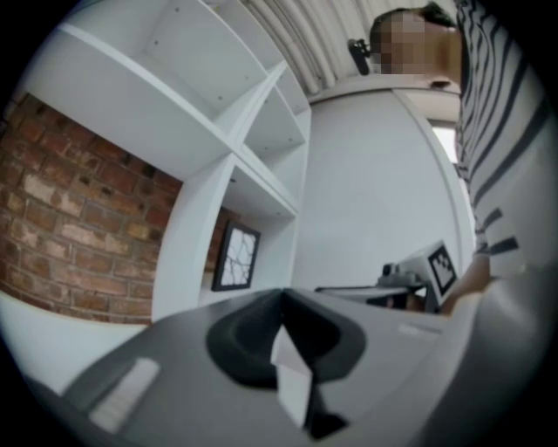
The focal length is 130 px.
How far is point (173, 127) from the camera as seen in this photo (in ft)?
0.46

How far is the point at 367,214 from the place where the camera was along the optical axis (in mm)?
679

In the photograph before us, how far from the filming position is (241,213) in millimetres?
470

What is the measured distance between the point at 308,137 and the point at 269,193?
0.43 metres

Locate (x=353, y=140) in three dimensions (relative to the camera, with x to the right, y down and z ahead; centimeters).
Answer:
(61.6, -69.8, 91.4)

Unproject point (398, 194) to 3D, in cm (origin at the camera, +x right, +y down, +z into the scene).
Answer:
(73.6, -18.0, 64.4)

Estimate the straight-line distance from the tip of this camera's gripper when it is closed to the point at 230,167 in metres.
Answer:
0.19

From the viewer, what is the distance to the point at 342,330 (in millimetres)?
45

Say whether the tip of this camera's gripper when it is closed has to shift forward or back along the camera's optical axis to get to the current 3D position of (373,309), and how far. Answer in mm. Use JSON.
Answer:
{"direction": "back", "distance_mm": 54}

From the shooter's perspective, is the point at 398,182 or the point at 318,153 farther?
the point at 318,153

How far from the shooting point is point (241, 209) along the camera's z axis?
421 mm

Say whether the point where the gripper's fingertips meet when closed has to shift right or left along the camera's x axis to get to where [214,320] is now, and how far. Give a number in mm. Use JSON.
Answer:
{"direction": "left", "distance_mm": 38}

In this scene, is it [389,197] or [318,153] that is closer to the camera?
[389,197]

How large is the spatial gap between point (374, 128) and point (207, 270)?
1.59 metres

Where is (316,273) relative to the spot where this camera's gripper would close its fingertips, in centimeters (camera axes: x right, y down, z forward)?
(18.6, 21.9, 56.2)

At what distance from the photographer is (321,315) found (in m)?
0.06

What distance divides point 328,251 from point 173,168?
2.424ft

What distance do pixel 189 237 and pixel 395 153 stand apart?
1.28m

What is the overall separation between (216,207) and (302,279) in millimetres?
646

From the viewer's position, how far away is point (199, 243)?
15.9cm

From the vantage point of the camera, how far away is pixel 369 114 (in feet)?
3.16

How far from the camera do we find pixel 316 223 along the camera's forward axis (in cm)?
78.2

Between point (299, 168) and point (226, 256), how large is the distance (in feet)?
1.28

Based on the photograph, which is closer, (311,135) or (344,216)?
(344,216)

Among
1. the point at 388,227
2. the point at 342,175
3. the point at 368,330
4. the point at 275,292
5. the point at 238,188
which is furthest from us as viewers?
the point at 342,175

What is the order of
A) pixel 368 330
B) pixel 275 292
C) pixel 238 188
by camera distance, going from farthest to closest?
pixel 238 188 → pixel 275 292 → pixel 368 330

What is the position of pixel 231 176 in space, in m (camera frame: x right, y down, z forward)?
(-0.095, -0.091, 0.241)
